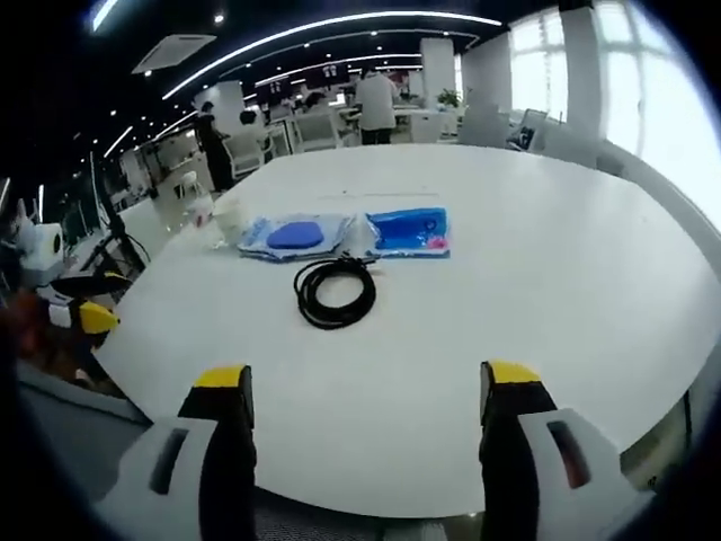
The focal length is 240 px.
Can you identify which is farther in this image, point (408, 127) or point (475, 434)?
point (408, 127)

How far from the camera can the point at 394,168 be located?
0.700m

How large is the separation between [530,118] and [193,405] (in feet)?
10.017

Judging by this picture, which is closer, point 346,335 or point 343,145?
point 346,335

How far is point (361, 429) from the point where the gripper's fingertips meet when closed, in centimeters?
10.0

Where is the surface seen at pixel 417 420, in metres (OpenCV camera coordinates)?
(0.047, 0.135, 0.174)

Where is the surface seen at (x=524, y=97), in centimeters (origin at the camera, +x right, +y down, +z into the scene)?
(230.5, -244.5, 216.5)

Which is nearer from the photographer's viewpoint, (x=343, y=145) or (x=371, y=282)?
(x=371, y=282)

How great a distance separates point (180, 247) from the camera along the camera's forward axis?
495 millimetres

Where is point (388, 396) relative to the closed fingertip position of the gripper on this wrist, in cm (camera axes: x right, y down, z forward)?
(1.1, 6.5, 7.0)

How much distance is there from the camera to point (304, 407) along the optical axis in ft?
0.637

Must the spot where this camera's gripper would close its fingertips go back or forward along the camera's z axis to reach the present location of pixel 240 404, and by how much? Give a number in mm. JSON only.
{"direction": "back", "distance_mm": 55}

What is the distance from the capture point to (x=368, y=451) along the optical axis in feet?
0.516

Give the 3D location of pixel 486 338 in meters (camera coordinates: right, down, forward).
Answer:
(0.133, 0.078, 0.228)

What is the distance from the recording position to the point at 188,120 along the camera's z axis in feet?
10.791

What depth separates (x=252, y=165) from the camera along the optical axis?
94.54 inches

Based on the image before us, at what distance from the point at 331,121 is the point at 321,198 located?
6.543 ft

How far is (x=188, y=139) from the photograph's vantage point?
3.430 metres

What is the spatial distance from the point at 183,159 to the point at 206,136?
1.775 meters

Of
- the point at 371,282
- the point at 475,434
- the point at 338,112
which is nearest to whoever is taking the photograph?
the point at 475,434

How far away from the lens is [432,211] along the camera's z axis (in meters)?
0.358

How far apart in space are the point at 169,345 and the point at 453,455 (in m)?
0.389

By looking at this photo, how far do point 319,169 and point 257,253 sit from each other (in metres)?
0.503

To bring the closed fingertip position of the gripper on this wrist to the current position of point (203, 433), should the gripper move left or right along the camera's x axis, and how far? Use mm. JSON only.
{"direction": "left", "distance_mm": 65}

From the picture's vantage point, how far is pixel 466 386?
192 mm

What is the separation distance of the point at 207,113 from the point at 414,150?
3.374m

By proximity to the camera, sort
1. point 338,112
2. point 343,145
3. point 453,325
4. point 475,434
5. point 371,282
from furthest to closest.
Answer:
point 343,145, point 338,112, point 371,282, point 453,325, point 475,434
